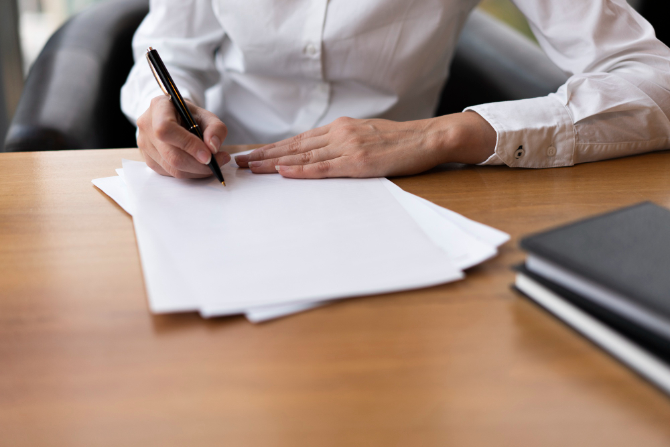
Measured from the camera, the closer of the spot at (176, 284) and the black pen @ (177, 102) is the spot at (176, 284).
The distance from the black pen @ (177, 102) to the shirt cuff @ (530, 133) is 281 mm.
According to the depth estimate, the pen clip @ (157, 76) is 512 mm from the camera.
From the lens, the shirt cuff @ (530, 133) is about 514 mm away.
